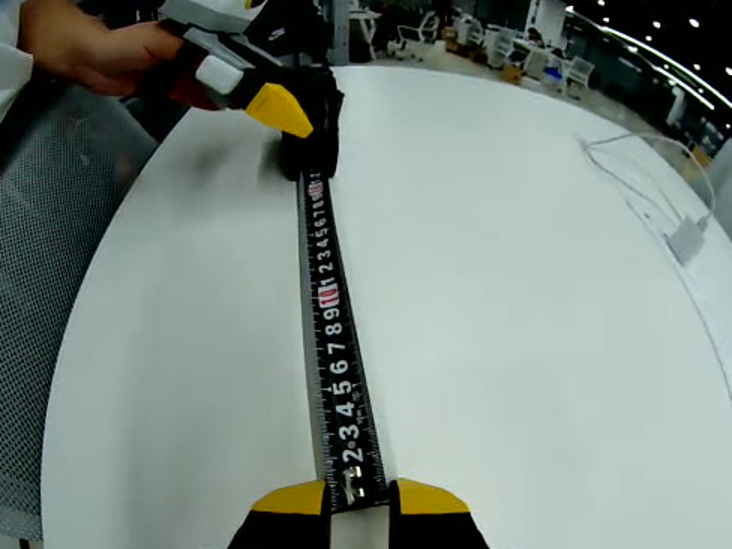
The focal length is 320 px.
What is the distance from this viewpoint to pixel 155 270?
18.1 cm

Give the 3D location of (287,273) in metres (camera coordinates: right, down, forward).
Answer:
(-0.046, -0.001, 0.184)

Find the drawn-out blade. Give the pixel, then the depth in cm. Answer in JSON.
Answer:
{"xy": [329, 318], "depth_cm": 16.0}

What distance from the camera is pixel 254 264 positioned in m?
0.187

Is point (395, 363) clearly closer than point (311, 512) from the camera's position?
No

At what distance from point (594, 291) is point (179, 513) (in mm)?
299

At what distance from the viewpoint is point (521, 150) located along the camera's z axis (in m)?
0.317

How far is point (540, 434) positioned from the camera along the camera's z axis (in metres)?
0.133

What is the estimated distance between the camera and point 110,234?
0.202m

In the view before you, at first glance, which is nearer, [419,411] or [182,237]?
[419,411]

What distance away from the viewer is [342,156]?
0.267 m

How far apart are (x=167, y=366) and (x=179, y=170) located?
0.660 feet

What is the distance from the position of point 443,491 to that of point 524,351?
0.350 feet

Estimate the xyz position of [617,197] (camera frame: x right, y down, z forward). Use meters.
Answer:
(0.313, -0.112, 0.301)

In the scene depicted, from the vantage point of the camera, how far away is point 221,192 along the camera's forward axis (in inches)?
9.09

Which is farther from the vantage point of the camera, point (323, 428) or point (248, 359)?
point (248, 359)

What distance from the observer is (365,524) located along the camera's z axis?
0.343 feet

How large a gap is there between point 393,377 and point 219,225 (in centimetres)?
15.7
